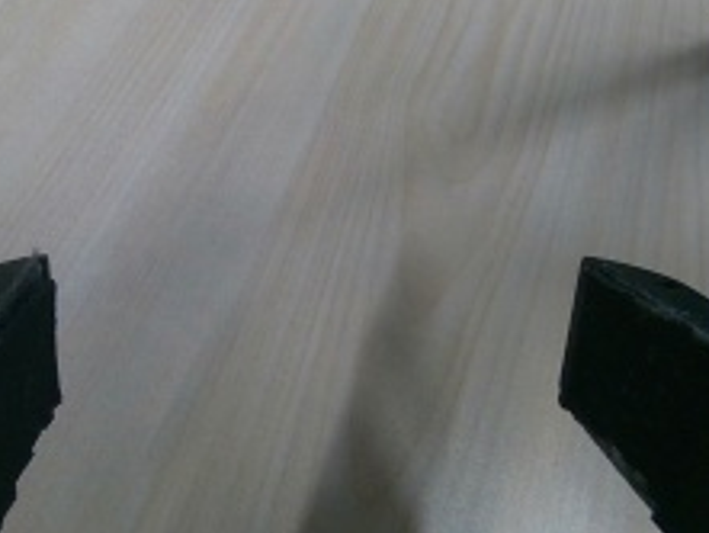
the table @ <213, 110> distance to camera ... 17.0 cm.
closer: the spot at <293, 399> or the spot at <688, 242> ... The spot at <293, 399>.
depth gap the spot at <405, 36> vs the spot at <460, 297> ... 3.9 cm.
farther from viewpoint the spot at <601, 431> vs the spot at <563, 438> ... The spot at <563, 438>.
